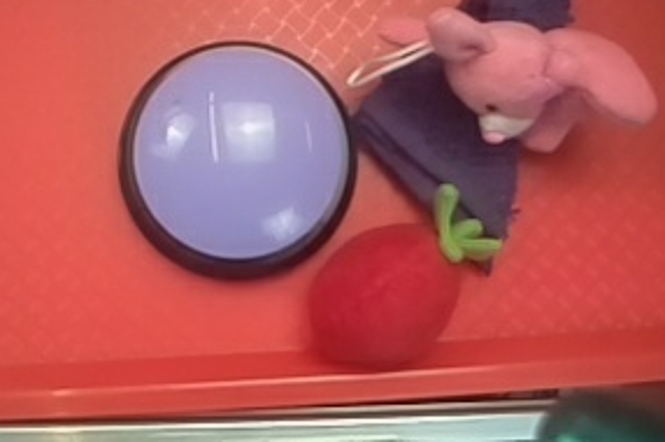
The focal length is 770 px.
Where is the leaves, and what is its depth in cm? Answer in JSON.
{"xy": [463, 233], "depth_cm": 25.6}
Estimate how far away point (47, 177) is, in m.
0.285
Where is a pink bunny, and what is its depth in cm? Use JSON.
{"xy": [533, 75], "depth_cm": 24.6}
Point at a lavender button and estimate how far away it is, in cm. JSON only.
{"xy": [236, 154], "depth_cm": 25.6}
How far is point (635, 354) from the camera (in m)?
0.274
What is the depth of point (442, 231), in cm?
25.3
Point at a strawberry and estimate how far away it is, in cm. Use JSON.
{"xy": [382, 296], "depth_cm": 24.8}
